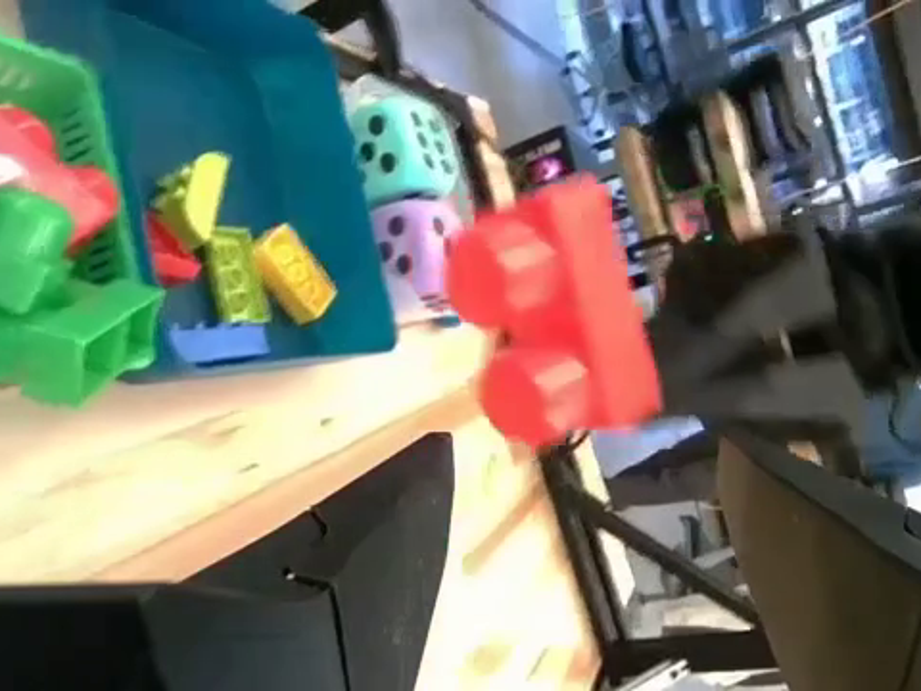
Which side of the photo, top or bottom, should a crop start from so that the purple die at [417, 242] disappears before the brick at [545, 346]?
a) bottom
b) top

b

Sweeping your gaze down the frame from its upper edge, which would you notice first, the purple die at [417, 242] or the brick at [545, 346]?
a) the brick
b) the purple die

b

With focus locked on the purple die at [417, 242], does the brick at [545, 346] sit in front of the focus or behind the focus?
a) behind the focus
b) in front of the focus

b

